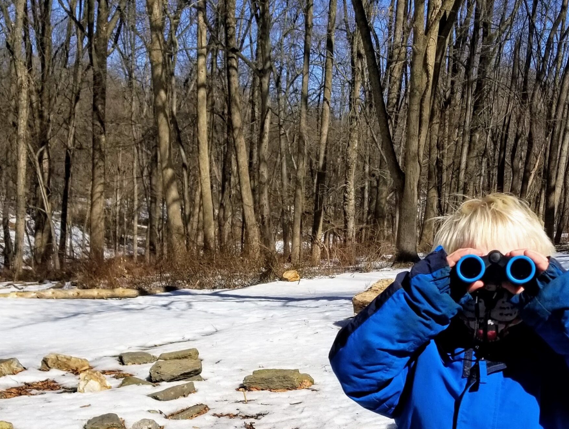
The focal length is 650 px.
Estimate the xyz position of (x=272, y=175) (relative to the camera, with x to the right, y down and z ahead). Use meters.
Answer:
(-0.66, -2.21, 37.19)

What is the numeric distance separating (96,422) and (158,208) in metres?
24.5

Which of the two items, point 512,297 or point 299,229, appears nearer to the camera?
point 512,297

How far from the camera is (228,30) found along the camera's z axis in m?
17.3

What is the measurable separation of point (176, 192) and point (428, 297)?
1504 centimetres

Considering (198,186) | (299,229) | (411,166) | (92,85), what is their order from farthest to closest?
1. (198,186)
2. (92,85)
3. (299,229)
4. (411,166)

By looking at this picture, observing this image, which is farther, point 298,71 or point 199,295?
point 298,71

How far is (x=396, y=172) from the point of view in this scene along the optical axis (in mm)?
12237

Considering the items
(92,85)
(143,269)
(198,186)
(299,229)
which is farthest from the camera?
(198,186)

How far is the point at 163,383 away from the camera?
652cm

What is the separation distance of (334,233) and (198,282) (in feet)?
17.0

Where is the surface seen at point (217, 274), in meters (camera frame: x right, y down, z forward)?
(-1.41, 1.27, 13.74)

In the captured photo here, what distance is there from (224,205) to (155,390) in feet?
62.9

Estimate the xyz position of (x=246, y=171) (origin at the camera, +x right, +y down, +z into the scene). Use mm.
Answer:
(-908, -1018, 15607)

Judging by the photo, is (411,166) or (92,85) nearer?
(411,166)

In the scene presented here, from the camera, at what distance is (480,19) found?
20.1 m

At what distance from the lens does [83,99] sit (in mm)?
38188

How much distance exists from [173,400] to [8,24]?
1971 centimetres

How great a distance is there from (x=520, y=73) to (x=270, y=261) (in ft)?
64.5

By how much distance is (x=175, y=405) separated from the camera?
229 inches

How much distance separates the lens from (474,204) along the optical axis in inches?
65.1

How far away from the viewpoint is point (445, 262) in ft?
5.01

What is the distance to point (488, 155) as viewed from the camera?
32007mm
